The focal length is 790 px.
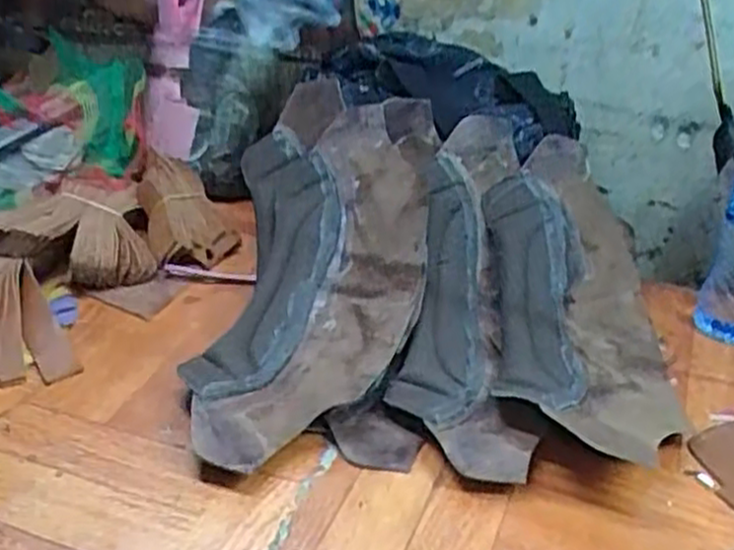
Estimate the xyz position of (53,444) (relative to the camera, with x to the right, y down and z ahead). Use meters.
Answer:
(-0.224, 0.121, 0.558)

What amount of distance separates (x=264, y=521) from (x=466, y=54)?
0.580 metres

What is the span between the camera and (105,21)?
4.161 ft

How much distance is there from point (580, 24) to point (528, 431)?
49.1 centimetres

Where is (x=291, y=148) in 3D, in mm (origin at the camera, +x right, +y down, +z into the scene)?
(-79, -133, 826)

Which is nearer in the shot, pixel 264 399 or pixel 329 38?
pixel 264 399

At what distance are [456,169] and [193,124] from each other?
0.365 meters

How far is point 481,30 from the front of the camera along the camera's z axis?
2.938 feet

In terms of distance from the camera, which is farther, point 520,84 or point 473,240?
point 520,84

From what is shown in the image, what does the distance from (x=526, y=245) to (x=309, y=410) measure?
27.5 centimetres

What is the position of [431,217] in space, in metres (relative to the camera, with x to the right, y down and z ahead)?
(0.057, -0.051, 0.695)

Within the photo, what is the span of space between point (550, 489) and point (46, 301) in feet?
1.533

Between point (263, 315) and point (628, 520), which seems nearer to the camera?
point (628, 520)

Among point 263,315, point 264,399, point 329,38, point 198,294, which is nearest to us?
point 264,399

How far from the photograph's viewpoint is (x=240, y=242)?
81.8 cm

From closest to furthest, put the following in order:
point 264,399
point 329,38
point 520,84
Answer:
point 264,399, point 520,84, point 329,38

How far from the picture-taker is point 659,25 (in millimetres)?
807

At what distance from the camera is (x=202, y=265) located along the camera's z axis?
792mm

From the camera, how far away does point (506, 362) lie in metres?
0.617

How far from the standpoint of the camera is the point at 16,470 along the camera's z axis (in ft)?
1.754

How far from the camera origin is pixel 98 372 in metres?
0.640

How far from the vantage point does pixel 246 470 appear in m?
0.526

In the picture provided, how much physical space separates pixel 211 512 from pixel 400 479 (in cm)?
12.8
